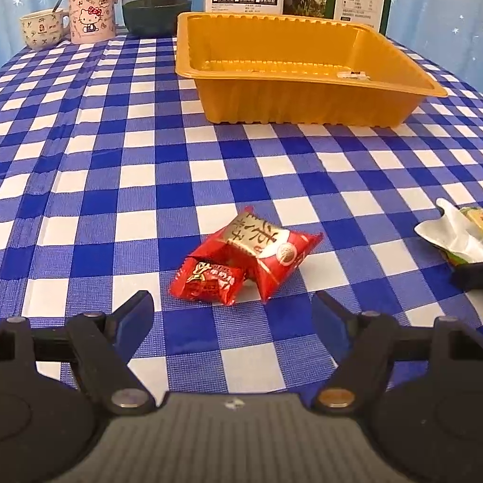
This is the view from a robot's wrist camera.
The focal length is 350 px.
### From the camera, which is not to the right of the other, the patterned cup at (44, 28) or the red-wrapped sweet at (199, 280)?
the patterned cup

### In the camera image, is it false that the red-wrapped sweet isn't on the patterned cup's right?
yes

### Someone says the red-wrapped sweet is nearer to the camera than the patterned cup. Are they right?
yes

